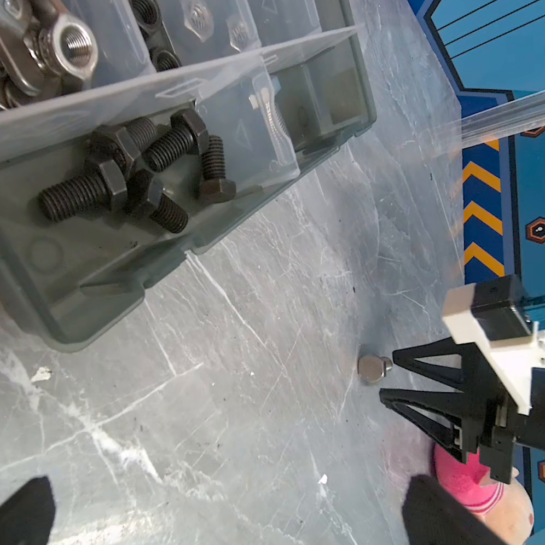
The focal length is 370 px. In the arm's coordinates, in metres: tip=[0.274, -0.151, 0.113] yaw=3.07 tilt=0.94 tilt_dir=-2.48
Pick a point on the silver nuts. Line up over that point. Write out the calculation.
Silver nuts: pixel (36, 40)
Going straight down, the gripper lands at: (64, 427)
Gap right in the picture ≈ -0.029 m
Gap up in the picture ≈ 0.140 m
Picture right, in the arm's axes = (cos(yaw), sin(yaw)) = (cos(3.07), sin(3.07)) = (-0.997, 0.072)
Picture up, in the arm's axes = (-sin(yaw), cos(yaw)) = (-0.072, -0.997)
Move = gap right * picture right + gap up * picture up = -0.029 * (-0.997, 0.072) + 0.140 * (-0.072, -0.997) = (0.019, -0.142) m
Goal = tip + move = (0.274, -0.151) + (0.019, -0.142) = (0.293, -0.293) m
Length of the move = sqrt(0.019^2 + (-0.142)^2) = 0.143 m
Lined up before moving (within 0.02 m)? 0.143 >= 0.02, so no
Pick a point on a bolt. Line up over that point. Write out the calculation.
Bolt: pixel (373, 367)
Going straight down, the gripper lands at: (64, 427)
Gap right in the picture ≈ 0.287 m
Gap up in the picture ≈ 0.006 m
Picture right, in the arm's axes = (cos(yaw), sin(yaw)) = (cos(3.07), sin(3.07)) = (-0.997, 0.072)
Picture up, in the arm's axes = (-sin(yaw), cos(yaw)) = (-0.072, -0.997)
Move = gap right * picture right + gap up * picture up = 0.287 * (-0.997, 0.072) + 0.006 * (-0.072, -0.997) = (-0.287, 0.015) m
Goal = tip + move = (0.274, -0.151) + (-0.287, 0.015) = (-0.013, -0.136) m
Length of the move = sqrt((-0.287)^2 + 0.015^2) = 0.287 m
Lined up before moving (within 0.02 m)? 0.287 >= 0.02, so no
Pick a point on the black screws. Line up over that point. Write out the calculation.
Black screws: pixel (139, 175)
Going straight down, the gripper lands at: (64, 427)
Gap right in the picture ≈ 0.022 m
Gap up in the picture ≈ 0.110 m
Picture right, in the arm's axes = (cos(yaw), sin(yaw)) = (cos(3.07), sin(3.07)) = (-0.997, 0.072)
Picture up, in the arm's axes = (-sin(yaw), cos(yaw)) = (-0.072, -0.997)
Move = gap right * picture right + gap up * picture up = 0.022 * (-0.997, 0.072) + 0.110 * (-0.072, -0.997) = (-0.030, -0.108) m
Goal = tip + move = (0.274, -0.151) + (-0.030, -0.108) = (0.244, -0.259) m
Length of the move = sqrt((-0.030)^2 + (-0.108)^2) = 0.112 m
Lined up before moving (within 0.02 m)? 0.112 >= 0.02, so no
